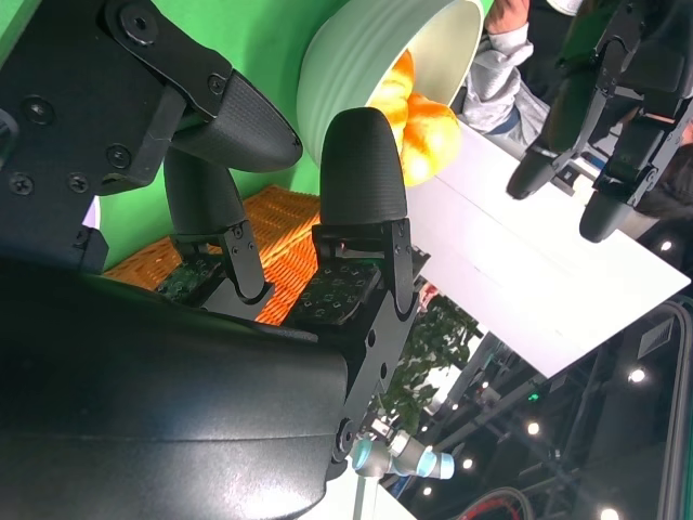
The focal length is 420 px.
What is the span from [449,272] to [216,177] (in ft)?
9.480

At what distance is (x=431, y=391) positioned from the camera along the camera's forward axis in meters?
4.594

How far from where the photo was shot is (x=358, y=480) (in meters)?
1.642

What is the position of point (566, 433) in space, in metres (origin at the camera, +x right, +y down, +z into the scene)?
(2.339, 1.904, 4.537)

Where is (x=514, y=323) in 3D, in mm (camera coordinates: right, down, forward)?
(1073, 423, 2766)

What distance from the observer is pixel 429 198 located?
2805mm

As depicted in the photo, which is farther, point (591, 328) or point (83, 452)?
point (591, 328)

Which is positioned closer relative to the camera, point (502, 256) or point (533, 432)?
point (502, 256)

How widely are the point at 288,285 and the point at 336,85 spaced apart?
284 mm

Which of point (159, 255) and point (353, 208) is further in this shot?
point (159, 255)

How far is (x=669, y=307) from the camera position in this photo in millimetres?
4181

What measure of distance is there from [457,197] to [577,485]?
123.70 inches

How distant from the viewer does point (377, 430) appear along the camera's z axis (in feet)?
4.086

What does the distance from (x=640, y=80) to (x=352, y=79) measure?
185 millimetres

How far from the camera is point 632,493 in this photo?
3.312 metres

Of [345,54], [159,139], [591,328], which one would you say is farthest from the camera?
[591,328]

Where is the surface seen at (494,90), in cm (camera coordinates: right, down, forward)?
(31.4, -37.4, 92.4)

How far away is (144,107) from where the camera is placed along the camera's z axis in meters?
0.066

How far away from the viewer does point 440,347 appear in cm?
475.2

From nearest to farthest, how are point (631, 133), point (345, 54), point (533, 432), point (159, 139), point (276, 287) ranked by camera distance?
point (159, 139), point (631, 133), point (345, 54), point (276, 287), point (533, 432)

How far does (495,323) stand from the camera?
2855 millimetres

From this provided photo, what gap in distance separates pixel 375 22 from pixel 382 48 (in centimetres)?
2.4

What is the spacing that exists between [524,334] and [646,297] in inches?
29.48
